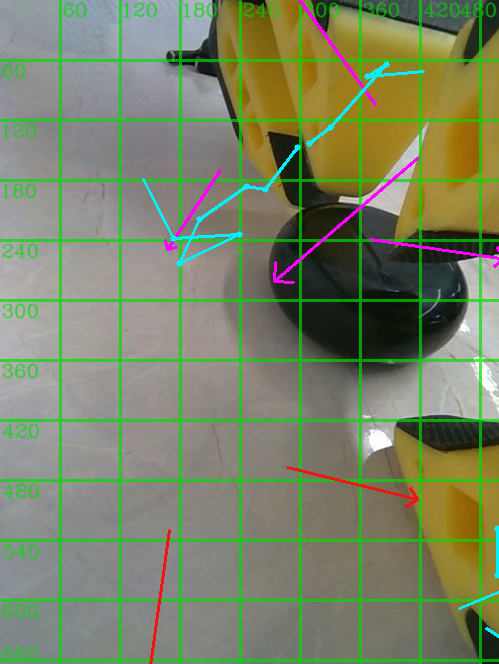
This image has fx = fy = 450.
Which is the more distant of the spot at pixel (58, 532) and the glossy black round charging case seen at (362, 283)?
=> the glossy black round charging case seen at (362, 283)
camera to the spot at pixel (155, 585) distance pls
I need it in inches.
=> 2.6 inches
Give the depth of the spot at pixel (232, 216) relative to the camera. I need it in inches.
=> 5.6 inches
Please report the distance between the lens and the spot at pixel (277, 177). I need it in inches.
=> 5.2 inches
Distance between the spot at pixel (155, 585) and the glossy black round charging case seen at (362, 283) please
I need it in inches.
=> 2.7 inches
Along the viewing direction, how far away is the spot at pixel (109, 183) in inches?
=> 5.6 inches
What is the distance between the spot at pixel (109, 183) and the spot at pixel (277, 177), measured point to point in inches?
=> 2.1 inches
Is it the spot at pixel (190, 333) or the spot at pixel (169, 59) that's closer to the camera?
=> the spot at pixel (190, 333)
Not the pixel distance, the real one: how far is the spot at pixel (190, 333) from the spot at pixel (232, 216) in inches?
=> 2.2 inches
